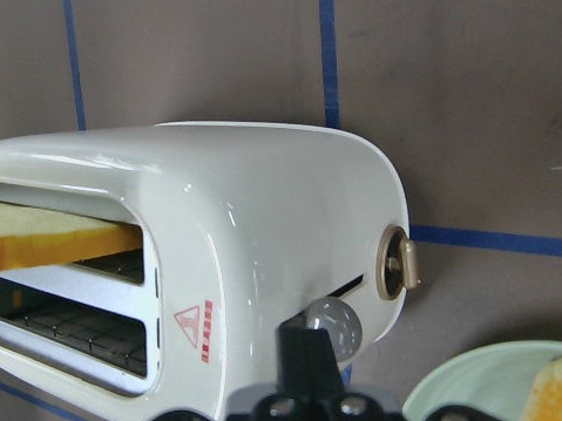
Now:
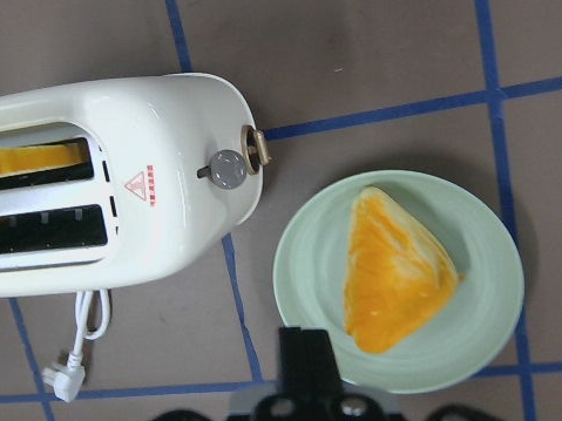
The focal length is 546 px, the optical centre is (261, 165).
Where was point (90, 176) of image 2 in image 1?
[140, 281]
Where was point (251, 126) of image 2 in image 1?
[401, 226]
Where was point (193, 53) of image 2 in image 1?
[344, 100]
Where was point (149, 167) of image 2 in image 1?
[208, 303]
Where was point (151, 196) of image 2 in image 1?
[205, 346]
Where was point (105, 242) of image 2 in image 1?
[144, 374]
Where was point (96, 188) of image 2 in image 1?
[144, 299]
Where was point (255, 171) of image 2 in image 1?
[391, 296]
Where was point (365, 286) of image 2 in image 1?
out of view
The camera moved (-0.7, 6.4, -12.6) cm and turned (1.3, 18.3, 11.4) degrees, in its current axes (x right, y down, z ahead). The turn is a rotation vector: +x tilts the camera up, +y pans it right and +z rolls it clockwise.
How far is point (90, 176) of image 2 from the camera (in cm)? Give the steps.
Same point in image 1: (140, 281)
Lens distortion: small
With the camera's turn undone = (140, 281) rotated by (-1.3, -18.3, -11.4) degrees = (-32, 353)
Parallax in y = 353 - 176 = 177 px
Pixels from centre = 353 - 165 = 188 px
Depth = (focal length * move down - pixels from centre * move ahead) / parallax = (546 * 6.4 - 188 * (-12.6)) / 177 = (3494.4 - (-2368.8)) / 177 = 5863.2 / 177 = 33.1 cm
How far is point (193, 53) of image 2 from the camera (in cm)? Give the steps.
Same point in image 1: (344, 100)
Lens distortion: small
With the camera's turn undone = (344, 100) rotated by (-1.3, -18.3, -11.4) degrees = (156, 114)
Parallax in y = 114 - 53 = 61 px
Pixels from centre = 114 - 165 = -51 px
Depth = (focal length * move down - pixels from centre * move ahead) / parallax = (546 * 6.4 - (-51) * (-12.6)) / 61 = (3494.4 - 642.6) / 61 = 2851.8 / 61 = 46.8 cm
